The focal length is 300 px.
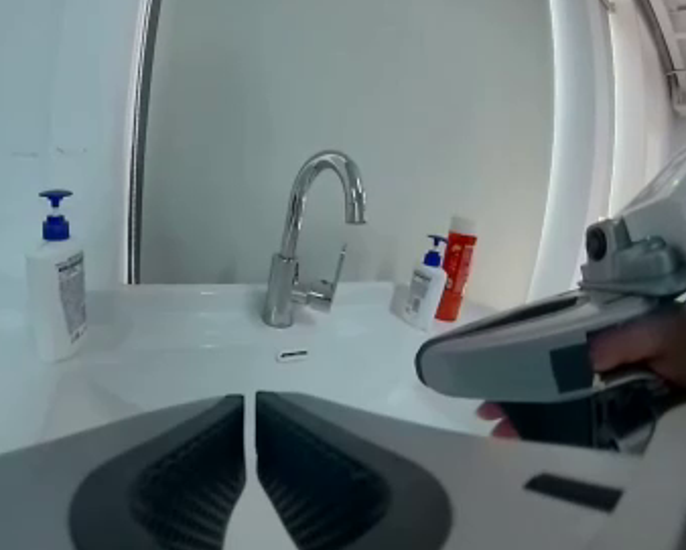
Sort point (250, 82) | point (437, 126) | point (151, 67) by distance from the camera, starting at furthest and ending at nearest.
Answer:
point (437, 126) > point (250, 82) > point (151, 67)

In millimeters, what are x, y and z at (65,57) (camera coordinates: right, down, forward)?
(-342, -287, 230)

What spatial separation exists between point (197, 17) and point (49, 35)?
297 millimetres

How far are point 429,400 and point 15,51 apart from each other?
2.399 feet

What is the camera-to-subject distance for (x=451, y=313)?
65.4 cm

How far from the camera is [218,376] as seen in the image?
0.35 m

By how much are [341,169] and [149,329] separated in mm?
332

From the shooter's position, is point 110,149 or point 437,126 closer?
point 110,149

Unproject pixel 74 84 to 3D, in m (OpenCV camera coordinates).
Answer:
(-0.334, -0.250, 0.249)

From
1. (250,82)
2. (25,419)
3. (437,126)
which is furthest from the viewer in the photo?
(437,126)

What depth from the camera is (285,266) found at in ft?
1.43

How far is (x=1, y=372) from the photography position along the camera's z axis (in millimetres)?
201

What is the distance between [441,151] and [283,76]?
492 millimetres

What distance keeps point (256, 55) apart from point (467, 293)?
0.97 meters

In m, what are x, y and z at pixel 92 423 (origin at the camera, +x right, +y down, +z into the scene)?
(-0.228, 0.154, 0.218)

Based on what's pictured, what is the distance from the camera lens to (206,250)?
56.7 centimetres

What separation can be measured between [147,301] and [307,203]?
39.6 cm

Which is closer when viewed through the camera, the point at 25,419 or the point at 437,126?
the point at 25,419

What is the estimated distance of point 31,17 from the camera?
7.06 inches

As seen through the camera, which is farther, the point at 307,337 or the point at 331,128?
the point at 331,128

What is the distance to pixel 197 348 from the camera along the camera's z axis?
37.4 cm

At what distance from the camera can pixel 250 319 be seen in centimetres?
46.7

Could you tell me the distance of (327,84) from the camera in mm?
600
